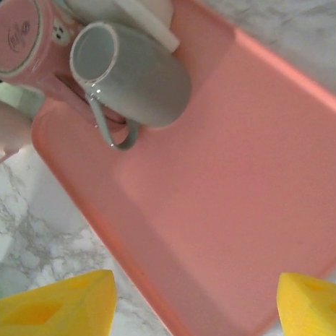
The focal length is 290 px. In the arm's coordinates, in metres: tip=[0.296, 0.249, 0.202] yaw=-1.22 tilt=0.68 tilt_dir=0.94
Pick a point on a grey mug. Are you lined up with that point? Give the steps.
Grey mug: at (134, 75)
Where the gripper would land if lowered straight down: (279, 238)
Gap right in the picture ≈ -0.099 m
Gap up in the picture ≈ 0.135 m
Picture right, in the arm's axes = (cos(yaw), sin(yaw)) = (cos(-1.22), sin(-1.22)) = (0.344, -0.939)
Picture up, in the arm's axes = (-sin(yaw), cos(yaw)) = (0.939, 0.344)
Move = gap right × picture right + gap up × picture up = -0.099 × (0.344, -0.939) + 0.135 × (0.939, 0.344) = (0.093, 0.139) m
New position = tip + move = (0.296, 0.249) + (0.093, 0.139) = (0.389, 0.388) m
Distance to move = √(0.093² + 0.139²) = 0.167 m
Lined up (within 0.02 m)? 0.167 ≥ 0.02, so no
